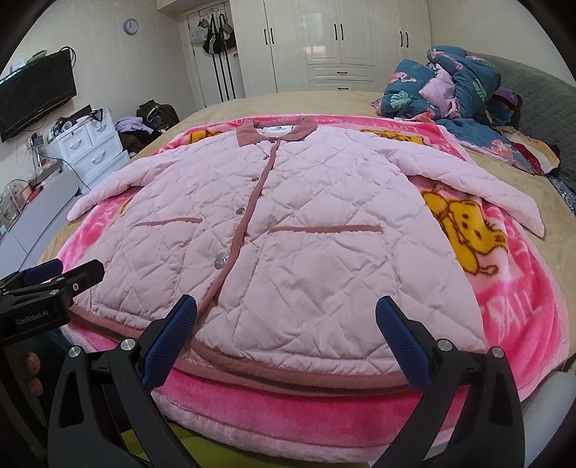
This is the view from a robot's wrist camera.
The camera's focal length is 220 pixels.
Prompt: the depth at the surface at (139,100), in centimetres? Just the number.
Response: 170.9

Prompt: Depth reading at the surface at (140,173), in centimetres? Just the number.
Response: 46.8

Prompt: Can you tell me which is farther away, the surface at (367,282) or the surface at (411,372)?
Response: surface at (367,282)

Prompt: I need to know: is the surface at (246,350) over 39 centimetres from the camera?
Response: Nope

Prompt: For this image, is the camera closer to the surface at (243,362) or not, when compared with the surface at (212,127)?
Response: Yep

